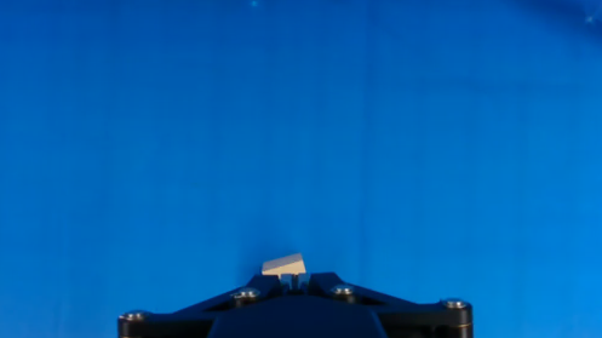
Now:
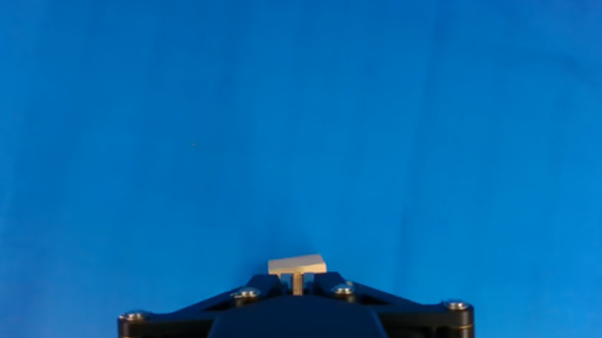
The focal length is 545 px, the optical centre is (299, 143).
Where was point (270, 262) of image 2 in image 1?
[264, 264]
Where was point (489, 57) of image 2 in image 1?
[412, 87]
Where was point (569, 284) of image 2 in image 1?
[493, 250]
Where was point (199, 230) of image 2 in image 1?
[211, 246]
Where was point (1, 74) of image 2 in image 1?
[51, 151]
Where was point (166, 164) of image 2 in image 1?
[180, 200]
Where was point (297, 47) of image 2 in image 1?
[265, 100]
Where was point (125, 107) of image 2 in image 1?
[144, 163]
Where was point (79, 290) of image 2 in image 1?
[130, 300]
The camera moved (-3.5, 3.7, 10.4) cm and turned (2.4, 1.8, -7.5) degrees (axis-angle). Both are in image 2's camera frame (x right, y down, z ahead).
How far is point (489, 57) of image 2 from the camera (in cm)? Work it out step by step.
Match in image 1: (412, 87)
Lens distortion: small
With the camera's turn undone = (412, 87) rotated by (-2.4, -1.8, 7.5) degrees = (399, 124)
Disparity in x = 399 - 489 = -90 px
Pixels from centre = 399 - 299 = 100 px
Depth = (focal length * move right - pixels from centre * move ahead) / disparity = (545 * (-3.5) - 100 * 10.4) / (-90) = (-1907.5 - 1040) / (-90) = -2947.5 / (-90) = 32.8 cm
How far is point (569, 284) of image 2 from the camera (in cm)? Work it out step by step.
Match in image 1: (493, 250)
Lens distortion: small
With the camera's turn undone = (493, 250) rotated by (-2.4, -1.8, 7.5) degrees = (459, 296)
Disparity in x = 459 - 569 = -110 px
Pixels from centre = 459 - 299 = 160 px
Depth = (focal length * move right - pixels from centre * move ahead) / disparity = (545 * (-3.5) - 160 * 10.4) / (-110) = (-1907.5 - 1664) / (-110) = -3571.5 / (-110) = 32.5 cm
